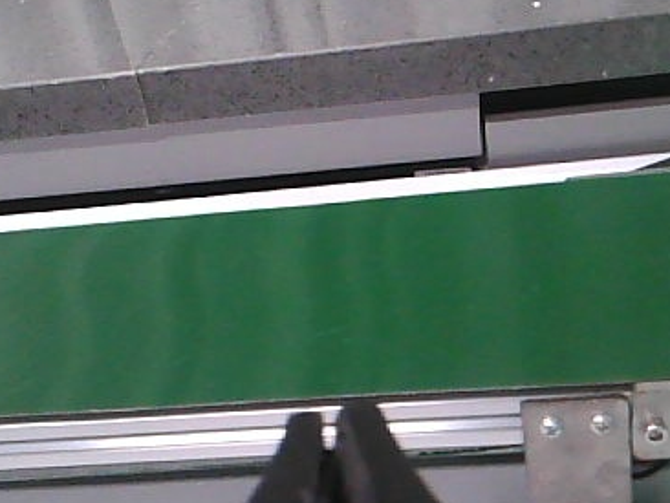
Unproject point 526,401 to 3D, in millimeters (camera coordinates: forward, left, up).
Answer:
(295, -62, -49)

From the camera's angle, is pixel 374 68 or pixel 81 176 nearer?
pixel 374 68

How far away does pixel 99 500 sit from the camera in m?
0.386

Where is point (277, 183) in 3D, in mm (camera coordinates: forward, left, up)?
(641, 41, 48)

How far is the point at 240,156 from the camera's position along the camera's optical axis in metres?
0.629

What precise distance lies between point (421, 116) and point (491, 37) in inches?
2.81

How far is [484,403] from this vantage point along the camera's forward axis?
299 millimetres

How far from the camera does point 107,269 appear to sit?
40.8cm

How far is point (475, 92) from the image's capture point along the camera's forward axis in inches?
22.81

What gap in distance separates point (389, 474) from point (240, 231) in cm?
33.5

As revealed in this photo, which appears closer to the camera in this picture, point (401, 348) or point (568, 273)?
point (401, 348)

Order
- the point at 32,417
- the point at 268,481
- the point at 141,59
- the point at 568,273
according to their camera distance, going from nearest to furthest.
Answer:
1. the point at 268,481
2. the point at 32,417
3. the point at 568,273
4. the point at 141,59

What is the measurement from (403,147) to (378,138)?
0.74 inches

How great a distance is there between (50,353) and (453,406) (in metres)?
0.160

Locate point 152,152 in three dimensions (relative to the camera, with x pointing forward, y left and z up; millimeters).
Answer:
(631, 128, 70)

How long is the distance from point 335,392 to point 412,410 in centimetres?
2.7

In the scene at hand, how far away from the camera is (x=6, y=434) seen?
0.324 metres

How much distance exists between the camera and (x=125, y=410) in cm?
31.7

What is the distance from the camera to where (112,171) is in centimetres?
64.2

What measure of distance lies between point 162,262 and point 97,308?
4.0 centimetres

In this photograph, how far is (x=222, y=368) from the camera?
0.330m

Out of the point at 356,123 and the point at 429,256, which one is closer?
the point at 429,256

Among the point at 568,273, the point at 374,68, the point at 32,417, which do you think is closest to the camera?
the point at 32,417
